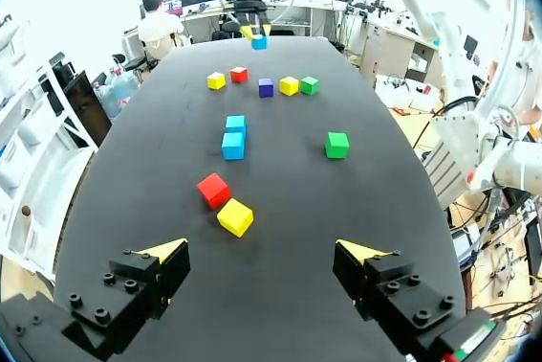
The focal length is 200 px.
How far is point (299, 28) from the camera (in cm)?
236.0
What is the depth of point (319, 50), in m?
0.619
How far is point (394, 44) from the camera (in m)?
1.361
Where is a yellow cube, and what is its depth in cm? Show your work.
Pixel: (235, 216)
Opposite edges: (227, 228), (244, 205)
Size in pixels = sqrt((244 - 227)^2 + (228 - 205)^2) = 29 px
True size ≈ 3.4 cm
Distance = focal length * true size / size in pixels = 200 * 3.4 / 29 = 23.4 cm
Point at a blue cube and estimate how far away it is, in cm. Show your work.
Pixel: (233, 143)
Opposite edges: (233, 132), (233, 159)
Size in pixels = 159 - 132 = 27 px
True size ≈ 4.2 cm
Distance = focal length * true size / size in pixels = 200 * 4.2 / 27 = 31.1 cm
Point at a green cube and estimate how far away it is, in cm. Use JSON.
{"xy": [337, 143], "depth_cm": 29.5}
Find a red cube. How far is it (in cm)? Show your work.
Pixel: (214, 189)
Opposite edges: (205, 197), (225, 183)
Size in pixels = sqrt((225 - 205)^2 + (197 - 183)^2) = 24 px
True size ≈ 3.2 cm
Distance = focal length * true size / size in pixels = 200 * 3.2 / 24 = 26.7 cm
